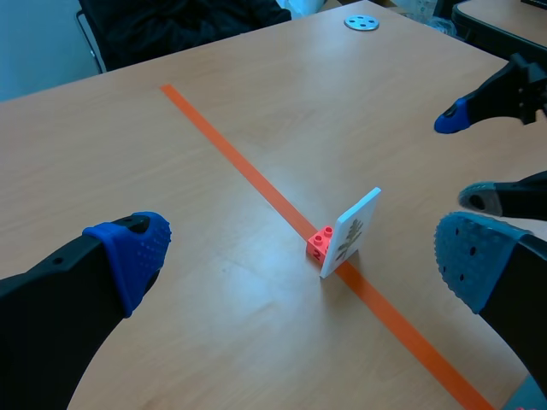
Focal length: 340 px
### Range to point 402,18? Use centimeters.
68.4 cm

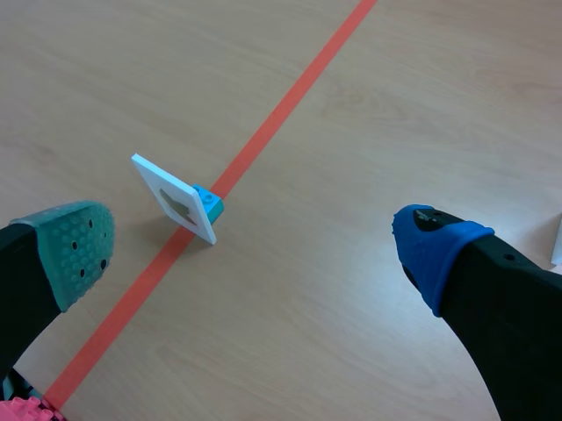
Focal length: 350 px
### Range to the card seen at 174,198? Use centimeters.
28.6 cm

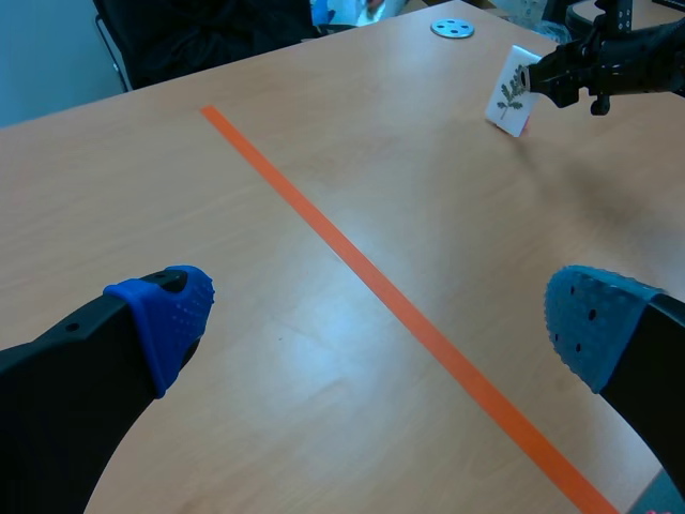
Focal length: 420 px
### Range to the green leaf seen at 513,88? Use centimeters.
50.3 cm

